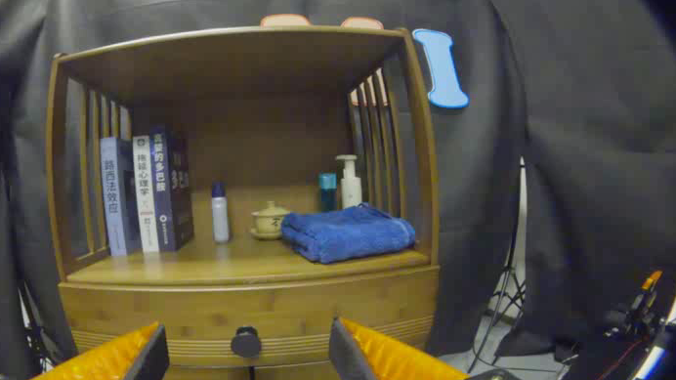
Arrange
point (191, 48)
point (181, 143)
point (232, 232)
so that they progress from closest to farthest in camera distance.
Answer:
point (191, 48) → point (181, 143) → point (232, 232)

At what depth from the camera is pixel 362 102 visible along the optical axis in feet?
2.264

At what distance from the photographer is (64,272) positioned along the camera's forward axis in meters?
0.307

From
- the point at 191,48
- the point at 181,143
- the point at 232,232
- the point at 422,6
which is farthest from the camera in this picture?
the point at 422,6

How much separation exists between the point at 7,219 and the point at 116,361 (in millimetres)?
757

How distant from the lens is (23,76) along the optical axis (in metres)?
0.475

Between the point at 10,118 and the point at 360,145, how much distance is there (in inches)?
35.09

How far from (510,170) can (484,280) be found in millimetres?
444

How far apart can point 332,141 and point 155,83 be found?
431 mm

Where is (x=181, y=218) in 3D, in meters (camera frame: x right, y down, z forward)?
(-0.309, 0.064, 0.578)

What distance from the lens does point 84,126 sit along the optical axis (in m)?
0.403

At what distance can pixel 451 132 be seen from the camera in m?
0.923

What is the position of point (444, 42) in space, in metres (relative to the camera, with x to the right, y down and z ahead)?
(0.391, -0.550, 0.921)

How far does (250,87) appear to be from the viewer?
0.638 m

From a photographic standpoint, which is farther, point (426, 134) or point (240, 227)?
point (240, 227)

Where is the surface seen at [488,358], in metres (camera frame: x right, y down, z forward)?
(0.720, 0.786, 1.086)

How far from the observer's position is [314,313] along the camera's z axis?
0.395 m

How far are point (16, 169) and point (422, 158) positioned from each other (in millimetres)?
875

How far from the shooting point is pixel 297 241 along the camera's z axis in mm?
491

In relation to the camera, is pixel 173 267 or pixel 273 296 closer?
pixel 273 296

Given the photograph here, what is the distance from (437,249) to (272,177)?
437 mm

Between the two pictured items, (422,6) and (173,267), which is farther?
(422,6)

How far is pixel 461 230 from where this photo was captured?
3.098 feet
